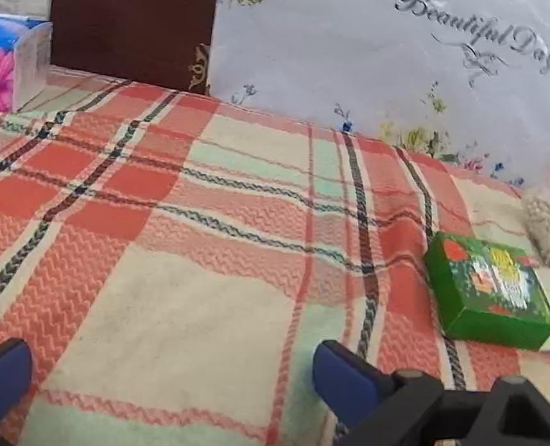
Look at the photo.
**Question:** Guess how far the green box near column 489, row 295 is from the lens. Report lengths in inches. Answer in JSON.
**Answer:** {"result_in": 7.8}

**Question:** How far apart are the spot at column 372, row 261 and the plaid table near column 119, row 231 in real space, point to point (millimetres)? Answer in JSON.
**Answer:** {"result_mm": 117}

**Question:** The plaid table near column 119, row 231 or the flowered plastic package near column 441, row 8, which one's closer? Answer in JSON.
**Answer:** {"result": "plaid table"}

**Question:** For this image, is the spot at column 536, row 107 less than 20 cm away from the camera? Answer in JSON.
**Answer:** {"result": false}

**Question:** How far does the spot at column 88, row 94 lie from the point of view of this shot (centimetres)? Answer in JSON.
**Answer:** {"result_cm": 33.4}

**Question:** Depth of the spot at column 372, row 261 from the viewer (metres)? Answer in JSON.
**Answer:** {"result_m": 0.225}

